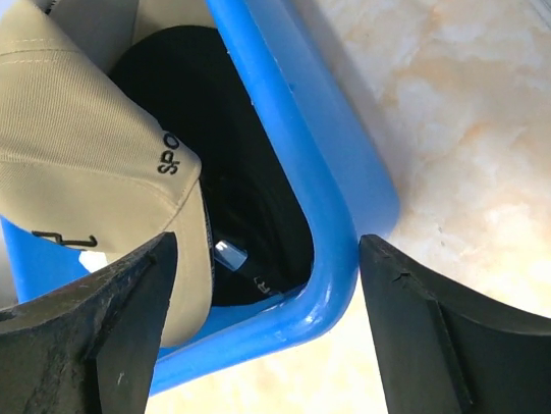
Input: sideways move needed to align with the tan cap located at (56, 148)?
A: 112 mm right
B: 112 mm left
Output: B
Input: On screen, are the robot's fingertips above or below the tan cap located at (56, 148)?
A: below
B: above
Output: A
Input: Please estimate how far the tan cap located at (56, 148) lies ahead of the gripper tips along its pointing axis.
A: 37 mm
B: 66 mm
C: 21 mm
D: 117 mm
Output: B
